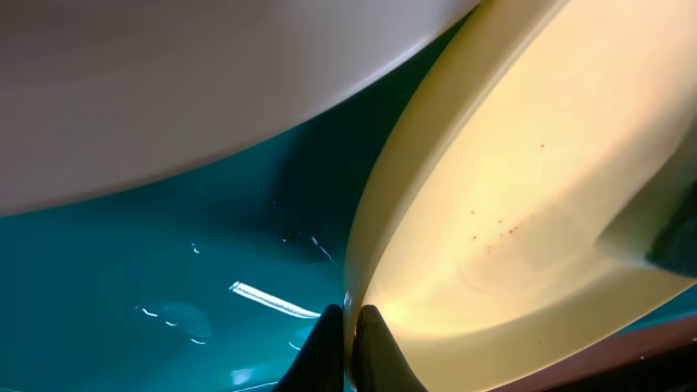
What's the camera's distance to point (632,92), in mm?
Approx. 96 mm
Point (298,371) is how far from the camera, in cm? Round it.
Approx. 6 cm
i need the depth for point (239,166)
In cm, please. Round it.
Approx. 8 cm
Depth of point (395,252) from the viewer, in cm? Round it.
Approx. 10 cm
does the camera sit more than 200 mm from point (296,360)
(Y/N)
N
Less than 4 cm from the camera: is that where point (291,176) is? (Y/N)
N
